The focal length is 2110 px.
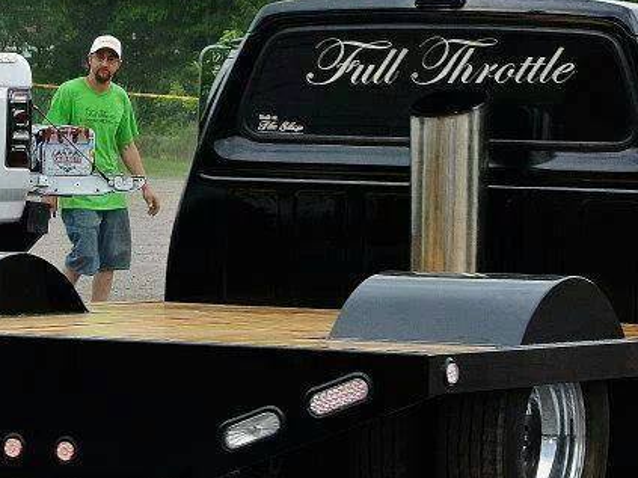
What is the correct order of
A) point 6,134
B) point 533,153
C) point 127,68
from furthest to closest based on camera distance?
point 127,68
point 6,134
point 533,153

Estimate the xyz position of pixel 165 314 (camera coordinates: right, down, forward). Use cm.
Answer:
(-53, 26, 732)

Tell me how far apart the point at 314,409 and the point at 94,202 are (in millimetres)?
6438

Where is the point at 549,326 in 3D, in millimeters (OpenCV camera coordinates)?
(647, 245, 5950)

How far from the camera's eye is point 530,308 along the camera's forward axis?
5.87m

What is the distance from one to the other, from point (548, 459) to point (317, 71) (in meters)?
2.16

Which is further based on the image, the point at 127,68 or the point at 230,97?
the point at 127,68

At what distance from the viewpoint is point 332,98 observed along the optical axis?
7967mm

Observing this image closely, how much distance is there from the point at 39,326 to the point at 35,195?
513 centimetres

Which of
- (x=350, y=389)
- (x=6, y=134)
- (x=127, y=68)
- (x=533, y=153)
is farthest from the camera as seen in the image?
(x=127, y=68)

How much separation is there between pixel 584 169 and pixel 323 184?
0.98m

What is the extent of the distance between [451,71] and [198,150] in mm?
1062

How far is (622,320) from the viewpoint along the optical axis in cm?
726

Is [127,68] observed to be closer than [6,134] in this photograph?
No

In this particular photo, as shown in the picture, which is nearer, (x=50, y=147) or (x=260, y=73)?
(x=260, y=73)

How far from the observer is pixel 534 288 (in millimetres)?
5969

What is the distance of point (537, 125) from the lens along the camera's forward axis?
25.1 ft

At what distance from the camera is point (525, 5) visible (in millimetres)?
7578

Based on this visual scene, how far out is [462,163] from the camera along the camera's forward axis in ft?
22.3

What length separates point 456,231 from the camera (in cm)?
683

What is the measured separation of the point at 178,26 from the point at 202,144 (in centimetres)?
5788

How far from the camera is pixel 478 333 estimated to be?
5797 millimetres

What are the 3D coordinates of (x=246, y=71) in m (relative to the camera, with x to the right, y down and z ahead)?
(-0.28, -0.64, 8.10)
